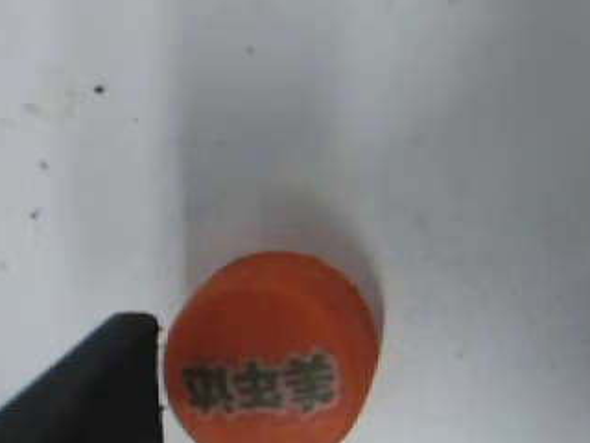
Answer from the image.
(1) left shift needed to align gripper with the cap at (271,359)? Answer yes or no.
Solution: Yes.
